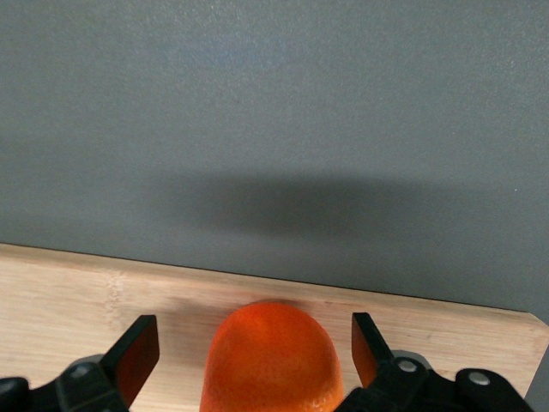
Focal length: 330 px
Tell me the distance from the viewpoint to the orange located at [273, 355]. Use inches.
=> 5.3 in
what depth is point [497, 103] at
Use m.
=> 0.163 m
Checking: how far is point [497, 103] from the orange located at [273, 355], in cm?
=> 16.0 cm
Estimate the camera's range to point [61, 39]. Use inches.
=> 6.0 in
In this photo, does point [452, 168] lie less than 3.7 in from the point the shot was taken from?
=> no
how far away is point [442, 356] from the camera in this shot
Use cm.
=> 18.5 cm
